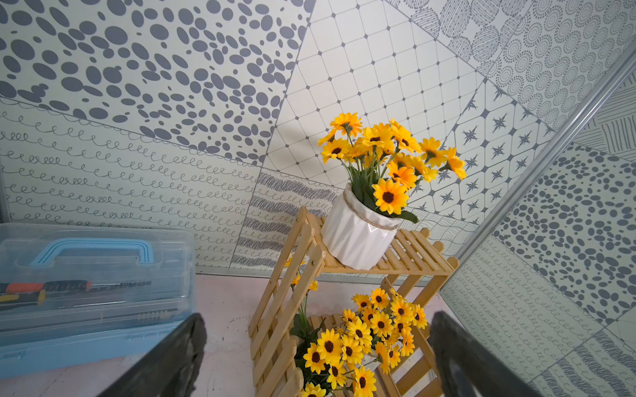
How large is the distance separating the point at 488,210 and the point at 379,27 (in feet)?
2.279

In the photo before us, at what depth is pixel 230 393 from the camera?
386 millimetres

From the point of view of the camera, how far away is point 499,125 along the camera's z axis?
0.612m

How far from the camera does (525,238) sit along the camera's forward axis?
73.8 centimetres

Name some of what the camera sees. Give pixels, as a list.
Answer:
- blue-and-clear toolbox [78, 279]

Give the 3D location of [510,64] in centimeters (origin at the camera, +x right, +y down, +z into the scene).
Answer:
(43.5, -28.5, 52.2)

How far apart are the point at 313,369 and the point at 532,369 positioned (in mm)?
756

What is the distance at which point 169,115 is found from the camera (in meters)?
0.386

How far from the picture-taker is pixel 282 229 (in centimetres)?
58.2

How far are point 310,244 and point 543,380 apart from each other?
0.823 meters

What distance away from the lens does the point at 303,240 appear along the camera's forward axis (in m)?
0.336

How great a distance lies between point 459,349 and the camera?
3.06 inches

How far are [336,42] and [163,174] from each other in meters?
0.383

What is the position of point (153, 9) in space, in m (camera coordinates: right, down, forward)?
(-0.225, -0.244, 0.315)

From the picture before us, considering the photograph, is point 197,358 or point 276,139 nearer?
point 197,358

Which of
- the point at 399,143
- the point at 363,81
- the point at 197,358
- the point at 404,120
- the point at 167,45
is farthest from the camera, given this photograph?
the point at 404,120

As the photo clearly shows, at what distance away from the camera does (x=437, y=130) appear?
0.560 metres

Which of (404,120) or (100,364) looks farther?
(404,120)
